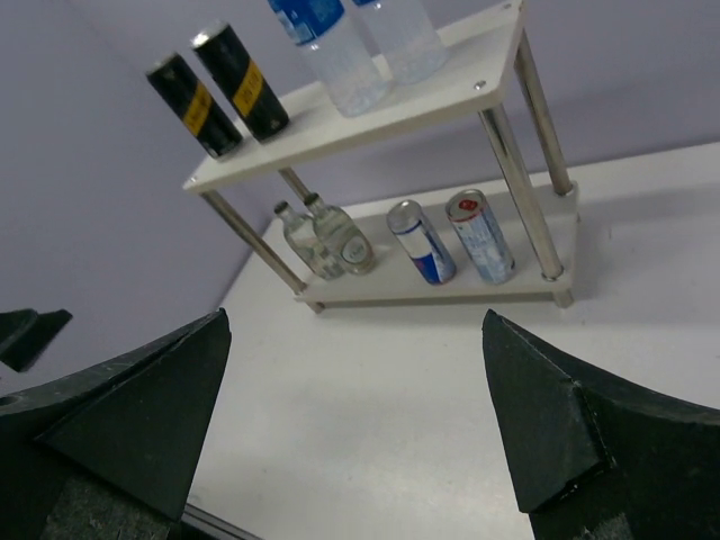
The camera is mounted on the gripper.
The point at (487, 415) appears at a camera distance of 56.9 centimetres.
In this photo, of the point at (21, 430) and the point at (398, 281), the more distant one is the point at (398, 281).
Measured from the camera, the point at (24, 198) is 78.2 centimetres away.
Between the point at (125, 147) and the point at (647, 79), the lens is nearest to the point at (647, 79).
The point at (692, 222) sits 59.5 centimetres from the camera.
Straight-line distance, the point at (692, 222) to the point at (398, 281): 42.0 centimetres.
